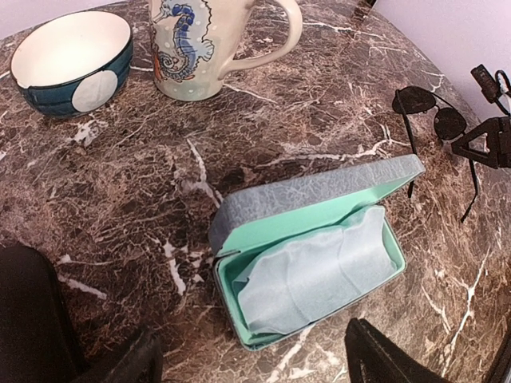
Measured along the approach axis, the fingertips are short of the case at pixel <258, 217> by 4 cm.
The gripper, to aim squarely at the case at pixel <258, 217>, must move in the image up.
